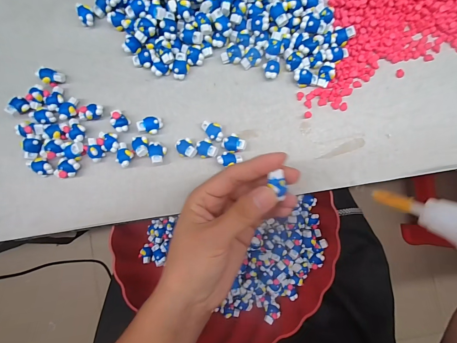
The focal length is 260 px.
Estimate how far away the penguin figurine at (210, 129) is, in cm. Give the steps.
Opposite edges: (201, 128), (222, 128)
Physical size ≈ 1.9 cm
Size in pixels = 222 - 201 = 21 px
Depth = focal length · physical size / size in pixels = 260 · 1.9 / 21 = 23.5 cm
